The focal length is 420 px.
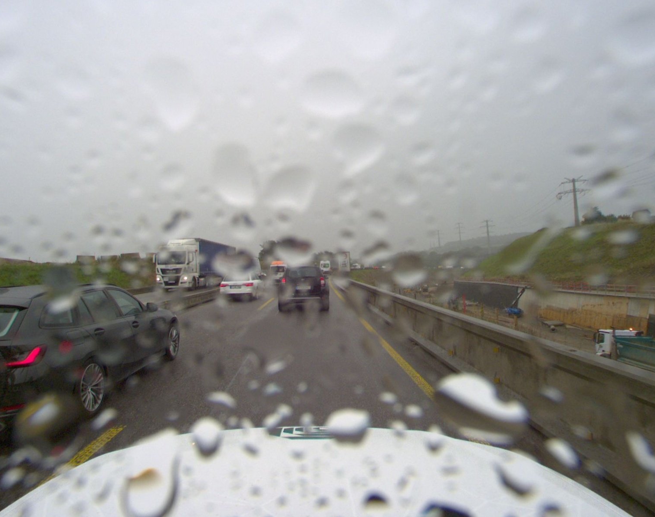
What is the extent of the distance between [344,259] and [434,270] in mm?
35403

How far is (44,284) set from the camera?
15.5 feet

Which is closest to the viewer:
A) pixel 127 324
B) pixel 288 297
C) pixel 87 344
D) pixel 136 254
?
pixel 87 344

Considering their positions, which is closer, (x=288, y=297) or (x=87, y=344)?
(x=87, y=344)

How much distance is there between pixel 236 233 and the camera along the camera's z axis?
63.5 feet

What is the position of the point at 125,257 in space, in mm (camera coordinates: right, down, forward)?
(-27276, -129, 54306)

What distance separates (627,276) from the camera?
198 feet

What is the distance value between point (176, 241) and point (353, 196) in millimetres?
18462

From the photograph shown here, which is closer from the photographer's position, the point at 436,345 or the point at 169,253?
the point at 436,345

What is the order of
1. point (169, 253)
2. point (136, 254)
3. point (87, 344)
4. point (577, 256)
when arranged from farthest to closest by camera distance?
point (577, 256)
point (136, 254)
point (169, 253)
point (87, 344)

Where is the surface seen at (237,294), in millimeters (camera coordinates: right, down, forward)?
(-4294, 1644, 19229)

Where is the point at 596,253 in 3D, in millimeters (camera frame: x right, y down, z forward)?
(46773, -883, 77948)

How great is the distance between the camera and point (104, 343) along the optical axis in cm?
457

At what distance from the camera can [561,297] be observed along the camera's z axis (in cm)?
7047

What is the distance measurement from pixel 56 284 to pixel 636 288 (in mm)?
65962

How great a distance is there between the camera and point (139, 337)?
5.72m

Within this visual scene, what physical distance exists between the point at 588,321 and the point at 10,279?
221 ft

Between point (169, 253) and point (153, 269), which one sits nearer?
point (169, 253)

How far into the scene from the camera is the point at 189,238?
3362cm

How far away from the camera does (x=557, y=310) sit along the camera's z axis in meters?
70.9

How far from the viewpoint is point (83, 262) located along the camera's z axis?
149 feet

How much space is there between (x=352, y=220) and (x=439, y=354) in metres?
36.9

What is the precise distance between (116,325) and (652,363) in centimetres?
3406
